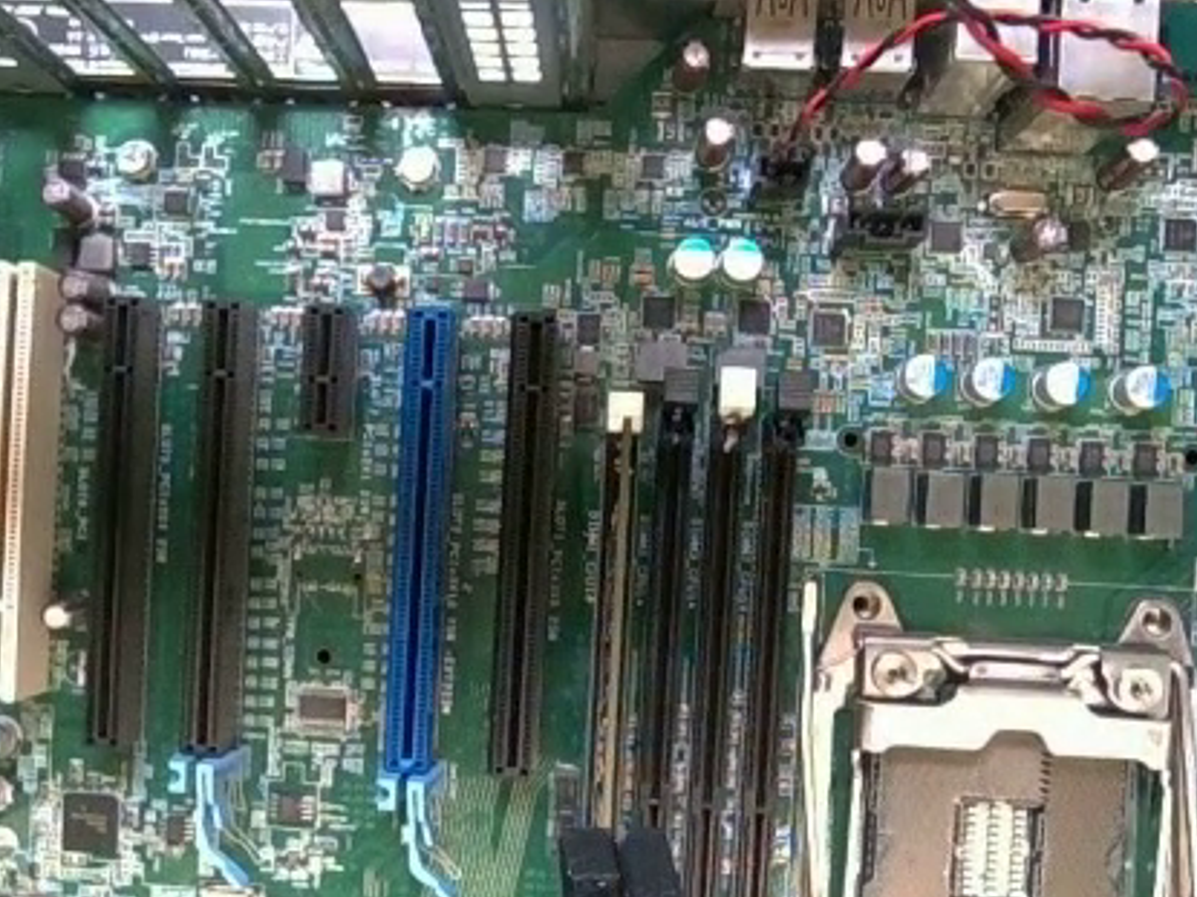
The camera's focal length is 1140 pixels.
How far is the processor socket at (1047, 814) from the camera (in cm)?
22.1
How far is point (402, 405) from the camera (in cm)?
22.2
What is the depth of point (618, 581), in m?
0.22
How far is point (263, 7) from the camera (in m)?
0.19
